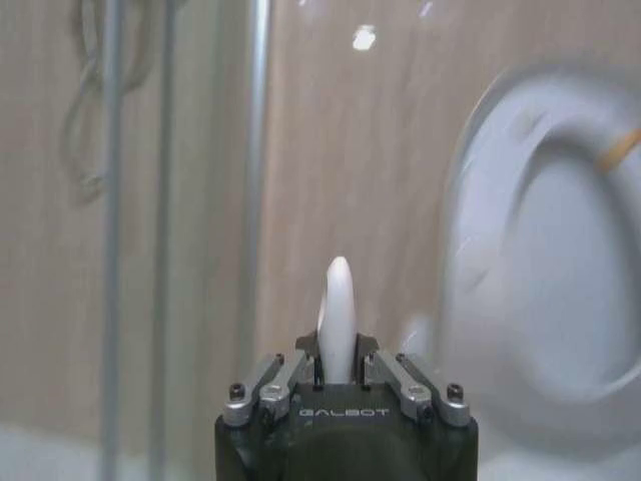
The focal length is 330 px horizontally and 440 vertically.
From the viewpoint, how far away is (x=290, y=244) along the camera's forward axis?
2.808 feet

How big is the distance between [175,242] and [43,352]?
20.08 inches

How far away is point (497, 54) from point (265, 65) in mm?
560

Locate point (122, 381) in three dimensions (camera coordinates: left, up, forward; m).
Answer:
(0.568, -0.294, 0.914)

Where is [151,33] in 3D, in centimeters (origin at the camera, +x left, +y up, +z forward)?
(44.8, 41.1, 84.4)

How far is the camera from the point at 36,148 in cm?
92.4

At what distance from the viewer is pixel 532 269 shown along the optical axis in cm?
51.7

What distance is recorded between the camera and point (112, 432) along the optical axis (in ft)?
2.995

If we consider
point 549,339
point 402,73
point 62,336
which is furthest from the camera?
point 62,336

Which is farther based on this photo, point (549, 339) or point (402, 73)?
point (402, 73)

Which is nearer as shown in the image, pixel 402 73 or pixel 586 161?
pixel 586 161

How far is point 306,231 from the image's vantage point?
84.9 cm

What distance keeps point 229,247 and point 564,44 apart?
0.872m

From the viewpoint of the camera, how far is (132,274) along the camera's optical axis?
0.907 metres

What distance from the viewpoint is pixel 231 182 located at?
82.8cm

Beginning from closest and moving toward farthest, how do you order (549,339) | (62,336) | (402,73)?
(549,339) → (402,73) → (62,336)

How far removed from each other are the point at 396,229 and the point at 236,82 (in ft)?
1.584

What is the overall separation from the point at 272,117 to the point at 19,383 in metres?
0.975

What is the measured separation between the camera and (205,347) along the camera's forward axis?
2.773 feet

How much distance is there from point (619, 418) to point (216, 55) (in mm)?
937

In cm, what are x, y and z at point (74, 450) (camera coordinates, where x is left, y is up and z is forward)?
(71.7, -44.9, 93.0)

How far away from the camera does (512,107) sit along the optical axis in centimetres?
50.4

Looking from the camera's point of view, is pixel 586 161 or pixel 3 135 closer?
pixel 586 161
